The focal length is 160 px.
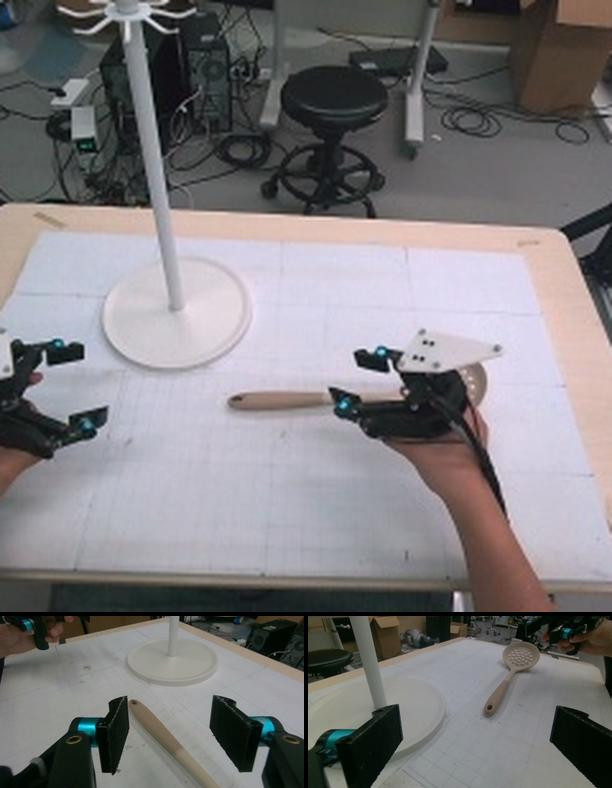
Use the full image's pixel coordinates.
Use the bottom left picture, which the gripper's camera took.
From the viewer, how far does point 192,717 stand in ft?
0.813

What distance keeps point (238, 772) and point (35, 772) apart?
0.641 ft

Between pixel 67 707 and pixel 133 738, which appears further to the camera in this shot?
pixel 67 707

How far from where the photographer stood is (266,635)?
4.209ft

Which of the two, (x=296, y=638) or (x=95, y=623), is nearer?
(x=296, y=638)

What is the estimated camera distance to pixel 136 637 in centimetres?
49.0

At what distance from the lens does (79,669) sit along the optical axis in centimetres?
36.3

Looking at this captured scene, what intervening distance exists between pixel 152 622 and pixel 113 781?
571mm

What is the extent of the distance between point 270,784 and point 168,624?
595 mm

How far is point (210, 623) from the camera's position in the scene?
244.4 centimetres

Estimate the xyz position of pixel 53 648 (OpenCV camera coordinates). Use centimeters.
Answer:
(-27.7, -15.2, 45.4)

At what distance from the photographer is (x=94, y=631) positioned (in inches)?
70.06

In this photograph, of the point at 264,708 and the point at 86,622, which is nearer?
the point at 264,708

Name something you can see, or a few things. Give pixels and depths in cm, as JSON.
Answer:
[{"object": "handle", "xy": [163, 735], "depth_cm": 21.1}]

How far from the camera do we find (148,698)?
28.3 centimetres

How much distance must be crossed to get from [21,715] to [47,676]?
116 mm

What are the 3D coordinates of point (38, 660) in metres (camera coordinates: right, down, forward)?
(-0.285, -0.103, 0.403)

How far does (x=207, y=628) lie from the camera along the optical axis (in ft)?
7.465
